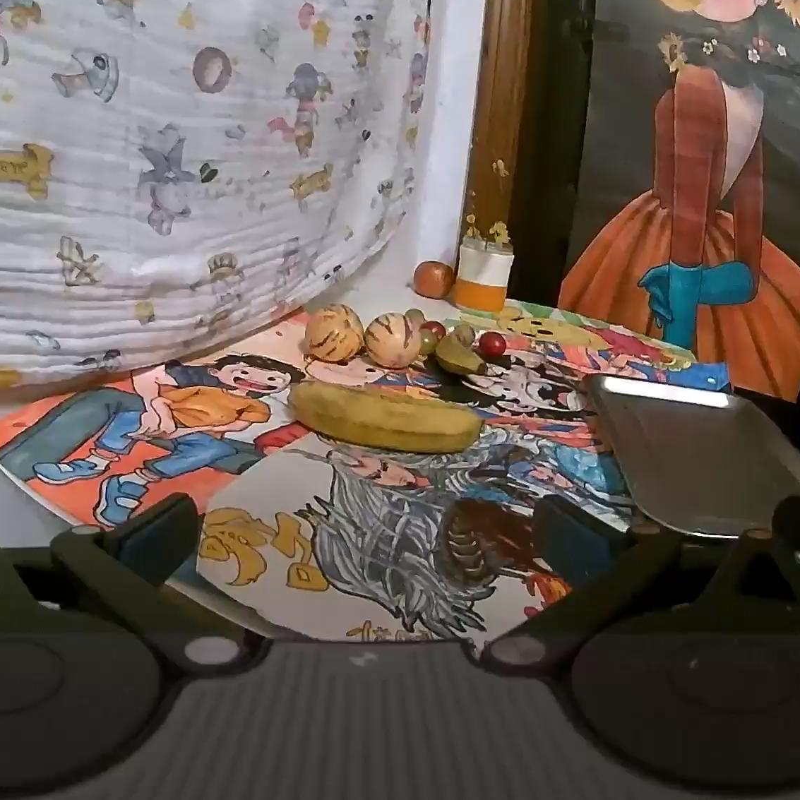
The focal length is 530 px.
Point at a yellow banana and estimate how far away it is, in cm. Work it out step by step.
Location: (385, 423)
Endpoints: (289, 402), (479, 434)
Size in the image = sqrt((479 - 289)**2 + (434 - 402)**2) = 193 px
True size ~ 12.4 cm
Depth = focal length * true size / size in the image = 530 * 12.4 / 193 = 34.1 cm
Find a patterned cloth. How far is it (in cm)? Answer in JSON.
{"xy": [78, 129], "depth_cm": 24.2}
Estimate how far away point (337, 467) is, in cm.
29.5
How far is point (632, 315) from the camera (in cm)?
95.7
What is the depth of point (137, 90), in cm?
26.7
